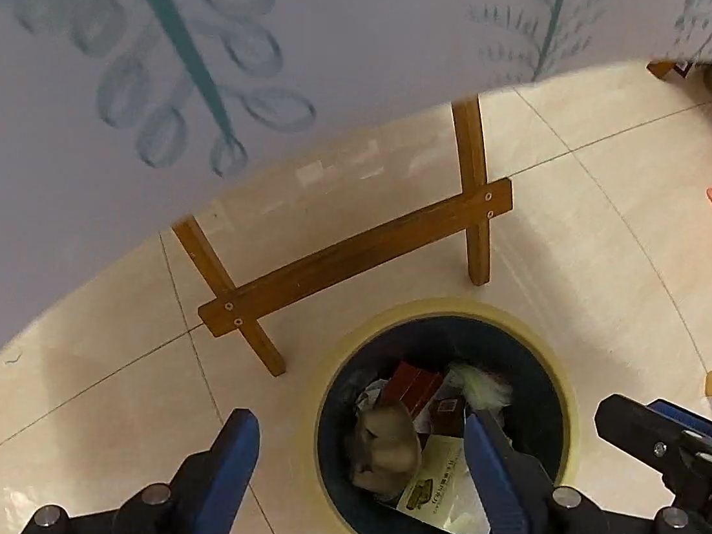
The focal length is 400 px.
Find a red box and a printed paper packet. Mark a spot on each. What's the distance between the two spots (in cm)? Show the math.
Red box: at (413, 387), depth ≈ 44.2 cm
Printed paper packet: at (436, 494), depth ≈ 35.5 cm
Difference in the image plane ≈ 9.3 cm
Depth difference = 44.2 - 35.5 = 8.7 cm
Straight-line distance = √(difference in the image plane² + depth difference²) = √(9.3² + 8.7²) = 12.7 cm
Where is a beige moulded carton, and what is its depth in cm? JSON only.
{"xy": [391, 448], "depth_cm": 38.8}
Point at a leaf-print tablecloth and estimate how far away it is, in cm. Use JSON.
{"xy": [165, 74], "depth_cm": 5.2}
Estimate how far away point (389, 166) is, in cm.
66.1
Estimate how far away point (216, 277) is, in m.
0.422
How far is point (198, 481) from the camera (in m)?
0.082
